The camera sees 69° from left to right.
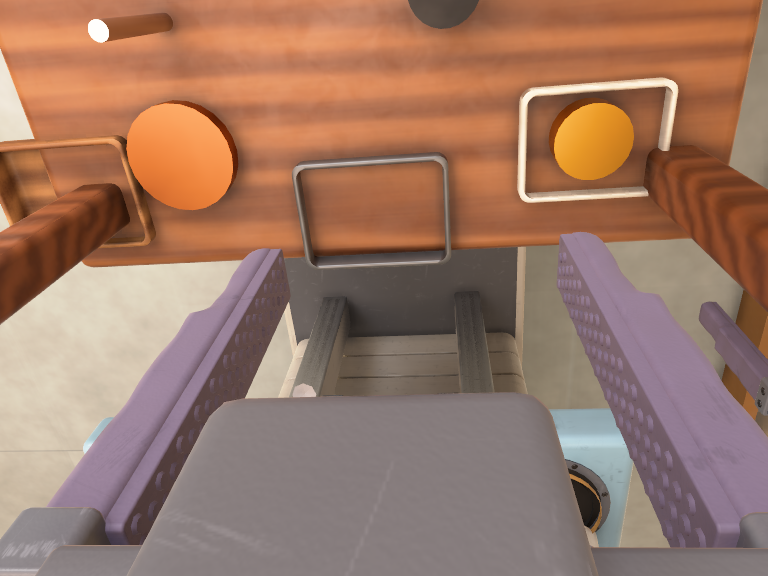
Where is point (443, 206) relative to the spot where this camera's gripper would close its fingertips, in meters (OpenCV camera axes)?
(0.052, -0.080, 0.423)

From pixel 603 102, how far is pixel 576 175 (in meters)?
0.069

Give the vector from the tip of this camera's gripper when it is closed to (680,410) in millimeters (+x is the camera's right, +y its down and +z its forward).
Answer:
(38, 26, -77)

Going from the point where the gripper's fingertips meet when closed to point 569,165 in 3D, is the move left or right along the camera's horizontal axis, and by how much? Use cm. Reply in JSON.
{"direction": "right", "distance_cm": 16.6}

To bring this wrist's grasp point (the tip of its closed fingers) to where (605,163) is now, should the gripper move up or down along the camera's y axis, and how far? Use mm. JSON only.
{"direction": "up", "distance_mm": 111}

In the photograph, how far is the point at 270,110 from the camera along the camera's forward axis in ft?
1.829

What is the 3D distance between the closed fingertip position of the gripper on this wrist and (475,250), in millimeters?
1054

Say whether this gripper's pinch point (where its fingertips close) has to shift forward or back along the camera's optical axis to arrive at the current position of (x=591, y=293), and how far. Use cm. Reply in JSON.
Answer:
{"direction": "back", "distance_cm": 3.9}

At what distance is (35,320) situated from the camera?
5.433 feet

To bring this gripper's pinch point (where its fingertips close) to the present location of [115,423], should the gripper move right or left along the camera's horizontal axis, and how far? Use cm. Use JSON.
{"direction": "left", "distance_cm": 5.9}

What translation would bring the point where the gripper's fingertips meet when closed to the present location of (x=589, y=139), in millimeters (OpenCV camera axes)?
(181, -132, 352)

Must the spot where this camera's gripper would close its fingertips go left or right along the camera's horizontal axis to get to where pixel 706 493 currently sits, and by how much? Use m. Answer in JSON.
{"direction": "right", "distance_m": 0.034}

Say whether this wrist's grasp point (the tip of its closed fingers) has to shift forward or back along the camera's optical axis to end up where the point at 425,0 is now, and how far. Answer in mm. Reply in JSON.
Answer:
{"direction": "forward", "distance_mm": 253}

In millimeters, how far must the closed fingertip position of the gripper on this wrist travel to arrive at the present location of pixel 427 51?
414

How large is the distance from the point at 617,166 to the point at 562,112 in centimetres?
7.3

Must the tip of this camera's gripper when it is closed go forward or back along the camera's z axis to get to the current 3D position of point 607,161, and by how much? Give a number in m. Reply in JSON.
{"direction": "forward", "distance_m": 0.361}

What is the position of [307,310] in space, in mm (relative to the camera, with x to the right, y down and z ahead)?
(-179, 53, 1307)

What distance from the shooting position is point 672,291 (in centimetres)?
145.6

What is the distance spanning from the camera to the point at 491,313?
1274 mm

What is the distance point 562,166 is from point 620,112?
0.067 m
